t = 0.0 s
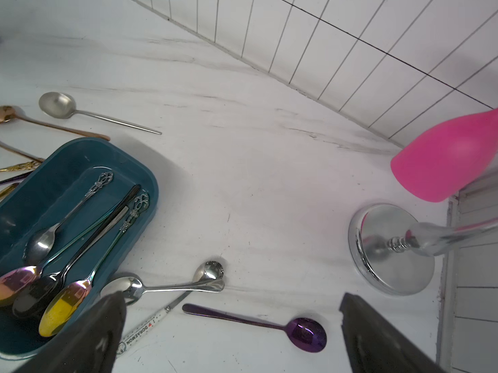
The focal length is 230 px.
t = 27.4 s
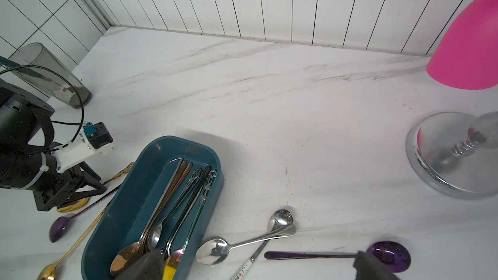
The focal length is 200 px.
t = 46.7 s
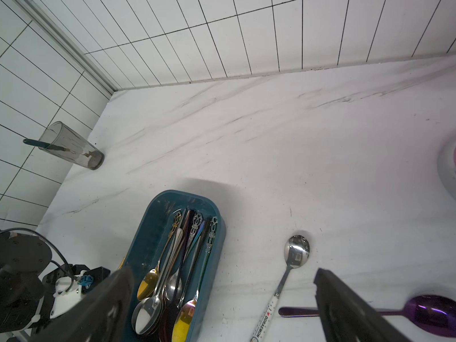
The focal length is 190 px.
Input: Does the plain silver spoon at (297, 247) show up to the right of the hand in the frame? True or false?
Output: True
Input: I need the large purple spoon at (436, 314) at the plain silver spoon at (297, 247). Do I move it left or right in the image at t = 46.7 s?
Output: Left
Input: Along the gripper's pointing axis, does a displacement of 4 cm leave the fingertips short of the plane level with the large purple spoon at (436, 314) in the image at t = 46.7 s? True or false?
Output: True
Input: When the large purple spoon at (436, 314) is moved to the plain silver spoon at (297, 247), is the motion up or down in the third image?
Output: Up
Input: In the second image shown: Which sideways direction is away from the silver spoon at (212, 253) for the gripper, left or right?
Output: Right
